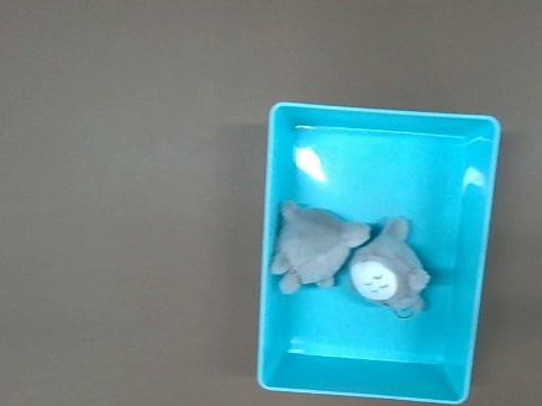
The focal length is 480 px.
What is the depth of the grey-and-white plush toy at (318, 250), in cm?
58.4
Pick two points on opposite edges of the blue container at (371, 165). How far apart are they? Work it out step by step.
True size ≈ 24.7 cm
Opposite edges: (263, 246), (483, 260)
Size in the image = √((483 - 263)² + (260 - 246)²) = 220 px
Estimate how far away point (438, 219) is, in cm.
61.9
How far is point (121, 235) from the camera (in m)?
0.632
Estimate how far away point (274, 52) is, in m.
0.592
